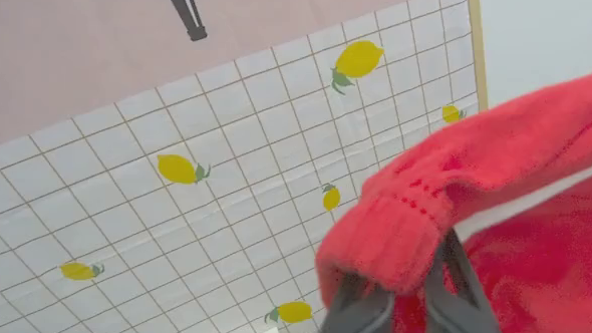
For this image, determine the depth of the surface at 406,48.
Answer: 705 millimetres from the camera.
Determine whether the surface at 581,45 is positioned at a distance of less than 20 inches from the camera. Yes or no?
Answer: No
